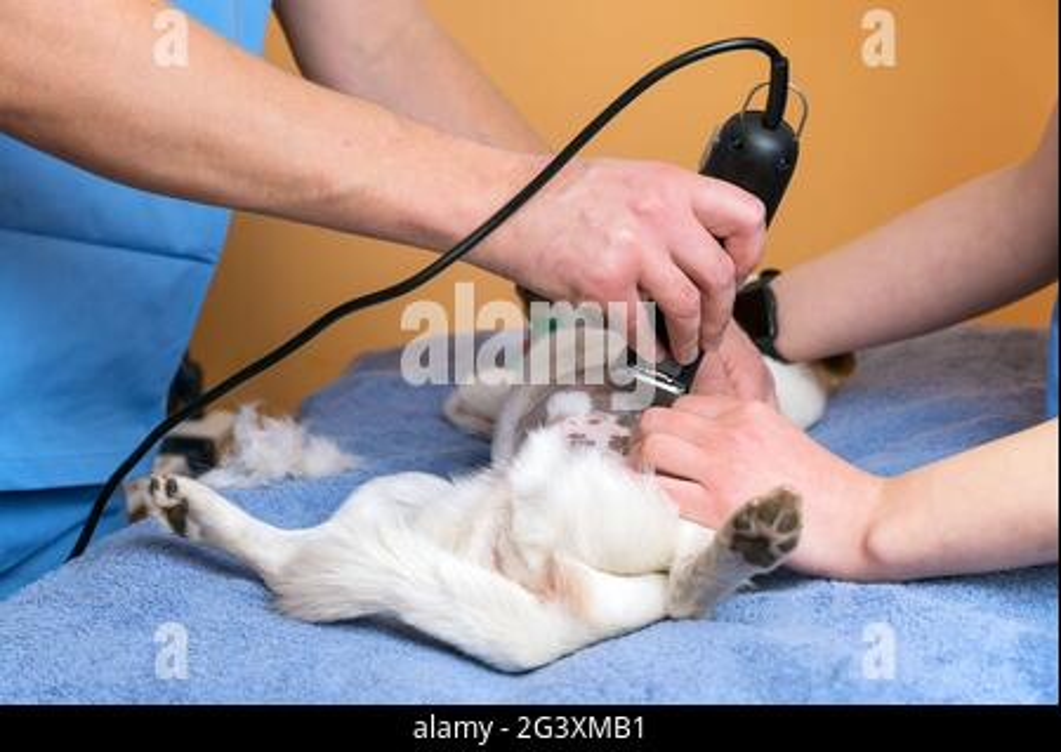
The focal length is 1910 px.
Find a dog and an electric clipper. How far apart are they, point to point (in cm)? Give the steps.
Dog: pixel (512, 529), depth ≈ 100.5 cm
Electric clipper: pixel (750, 170), depth ≈ 101.6 cm
Gap across the image ≈ 22.8 cm
Depth gap = 101.6 − 100.5 = 1.1 cm
Straight-line distance = √(gap across the image² + depth gap²) = √(22.8² + 1.1²) = 22.8 cm
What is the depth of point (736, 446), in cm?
98.7
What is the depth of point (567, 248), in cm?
96.0
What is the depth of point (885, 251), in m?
1.246
